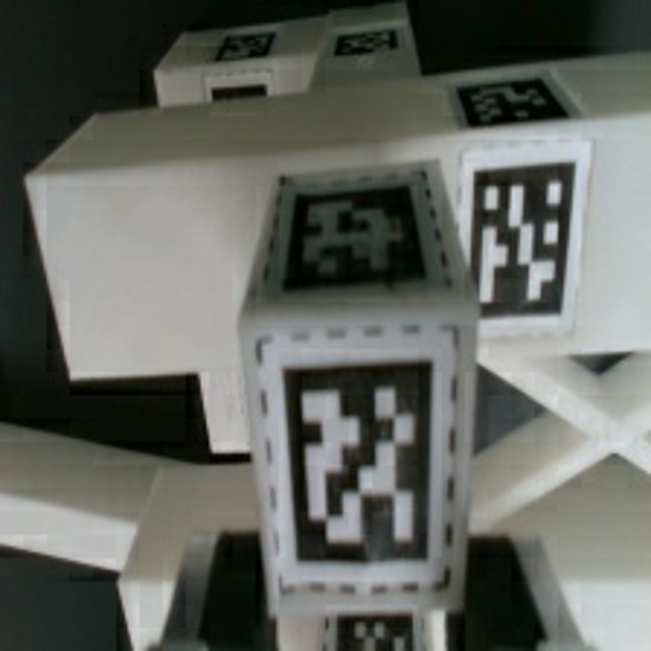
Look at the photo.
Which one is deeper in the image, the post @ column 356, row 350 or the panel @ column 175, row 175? The panel.
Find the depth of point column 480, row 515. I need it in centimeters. About 13.1 centimeters.
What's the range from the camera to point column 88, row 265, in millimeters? About 110 millimeters.
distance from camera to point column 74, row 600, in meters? About 0.289 meters.
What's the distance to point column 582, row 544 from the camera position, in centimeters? About 12.7 centimeters.
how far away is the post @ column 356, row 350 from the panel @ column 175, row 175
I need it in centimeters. About 6.0 centimeters.
